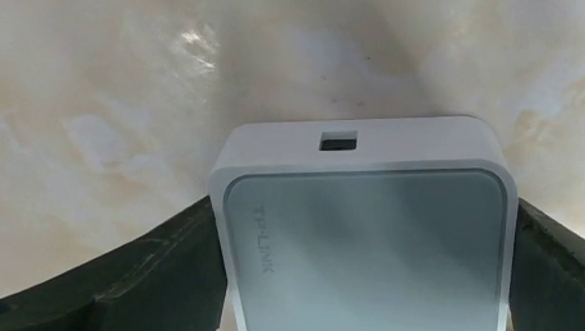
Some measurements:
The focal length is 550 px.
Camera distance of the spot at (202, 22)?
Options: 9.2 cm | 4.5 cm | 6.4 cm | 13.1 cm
13.1 cm
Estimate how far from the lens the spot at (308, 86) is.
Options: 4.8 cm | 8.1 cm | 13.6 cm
13.6 cm
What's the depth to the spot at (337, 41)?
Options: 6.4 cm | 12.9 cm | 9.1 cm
12.9 cm
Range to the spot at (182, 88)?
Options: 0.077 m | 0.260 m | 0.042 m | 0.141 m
0.141 m
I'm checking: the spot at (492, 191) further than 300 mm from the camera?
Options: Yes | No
No
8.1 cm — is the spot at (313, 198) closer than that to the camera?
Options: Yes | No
No
